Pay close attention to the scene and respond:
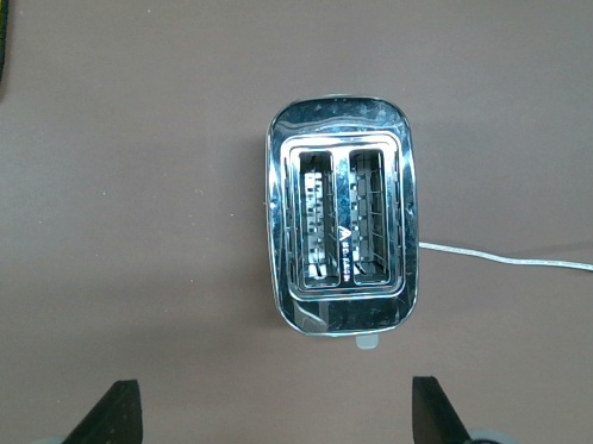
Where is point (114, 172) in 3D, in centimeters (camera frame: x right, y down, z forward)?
(-25.4, -7.0, 65.0)

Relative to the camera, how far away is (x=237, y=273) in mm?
658

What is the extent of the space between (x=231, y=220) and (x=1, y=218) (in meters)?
0.324

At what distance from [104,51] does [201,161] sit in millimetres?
203

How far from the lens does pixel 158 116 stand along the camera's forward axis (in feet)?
2.117

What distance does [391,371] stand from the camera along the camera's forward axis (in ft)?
2.188

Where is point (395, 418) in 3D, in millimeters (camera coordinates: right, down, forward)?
(146, 288, 671)

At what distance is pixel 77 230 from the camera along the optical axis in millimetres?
655

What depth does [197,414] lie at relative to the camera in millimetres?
670

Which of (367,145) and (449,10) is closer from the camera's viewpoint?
(367,145)

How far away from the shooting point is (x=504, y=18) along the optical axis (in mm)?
637

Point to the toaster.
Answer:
(341, 218)

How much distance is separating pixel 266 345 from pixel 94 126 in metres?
0.392

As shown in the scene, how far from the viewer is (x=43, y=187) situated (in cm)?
65.1

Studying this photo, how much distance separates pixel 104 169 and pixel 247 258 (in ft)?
0.774

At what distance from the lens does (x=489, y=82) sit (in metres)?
0.642

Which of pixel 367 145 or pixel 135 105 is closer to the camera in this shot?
pixel 367 145
